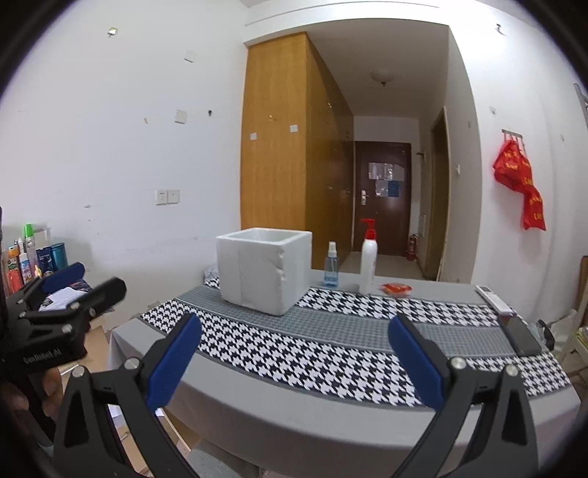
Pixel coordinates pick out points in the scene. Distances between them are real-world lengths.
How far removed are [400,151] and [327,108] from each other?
2100 mm

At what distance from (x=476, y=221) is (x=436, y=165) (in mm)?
1559

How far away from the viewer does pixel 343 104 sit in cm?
271.2

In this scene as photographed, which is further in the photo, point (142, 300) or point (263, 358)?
point (142, 300)

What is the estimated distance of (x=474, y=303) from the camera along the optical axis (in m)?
0.46

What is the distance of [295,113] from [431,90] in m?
2.05

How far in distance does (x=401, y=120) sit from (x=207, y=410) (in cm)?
446.6

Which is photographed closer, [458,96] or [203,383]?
[203,383]

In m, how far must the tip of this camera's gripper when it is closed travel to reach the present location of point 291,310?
0.39

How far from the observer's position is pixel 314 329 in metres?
0.43

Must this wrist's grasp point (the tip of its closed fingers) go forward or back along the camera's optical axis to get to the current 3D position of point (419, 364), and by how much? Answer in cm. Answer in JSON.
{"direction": "back", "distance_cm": 5.9}

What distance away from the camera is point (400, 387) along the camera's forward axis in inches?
10.01

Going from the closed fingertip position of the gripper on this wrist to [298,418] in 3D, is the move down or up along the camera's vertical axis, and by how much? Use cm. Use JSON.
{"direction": "down", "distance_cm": 17.0}

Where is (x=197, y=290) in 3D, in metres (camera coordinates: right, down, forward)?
(-0.276, 0.114, 0.593)

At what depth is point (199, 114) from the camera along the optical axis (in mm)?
1263

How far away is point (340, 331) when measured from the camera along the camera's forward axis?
0.42 metres

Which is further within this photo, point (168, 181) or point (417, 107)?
point (417, 107)

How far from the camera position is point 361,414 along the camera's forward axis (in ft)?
0.72

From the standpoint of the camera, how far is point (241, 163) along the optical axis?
1.79 meters

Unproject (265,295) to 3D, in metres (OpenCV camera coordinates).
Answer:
(-0.063, 0.097, 0.476)

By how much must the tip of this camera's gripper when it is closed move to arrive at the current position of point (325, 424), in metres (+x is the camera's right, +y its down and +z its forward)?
(0.037, 0.172, 0.079)

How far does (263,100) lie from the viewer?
5.193ft

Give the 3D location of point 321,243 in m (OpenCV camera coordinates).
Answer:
(0.262, -0.070, 2.173)

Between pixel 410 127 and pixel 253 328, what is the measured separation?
4.25 meters

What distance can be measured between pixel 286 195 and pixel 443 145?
222.9 centimetres

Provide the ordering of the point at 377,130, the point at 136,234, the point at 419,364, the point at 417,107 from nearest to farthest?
the point at 419,364 < the point at 136,234 < the point at 417,107 < the point at 377,130

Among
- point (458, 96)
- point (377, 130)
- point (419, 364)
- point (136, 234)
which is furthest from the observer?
point (377, 130)
